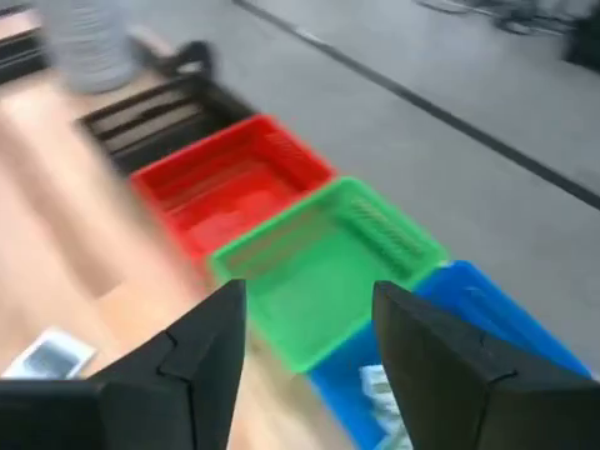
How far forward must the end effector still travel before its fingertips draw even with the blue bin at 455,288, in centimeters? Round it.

Around 19 cm

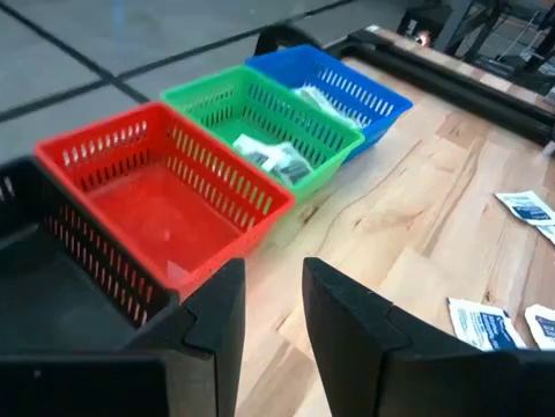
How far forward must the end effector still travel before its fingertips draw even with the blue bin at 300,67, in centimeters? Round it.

Around 39 cm

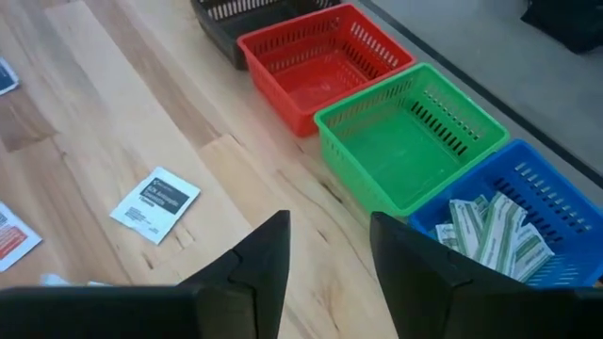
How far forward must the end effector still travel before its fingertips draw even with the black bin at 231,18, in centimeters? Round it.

Around 34 cm

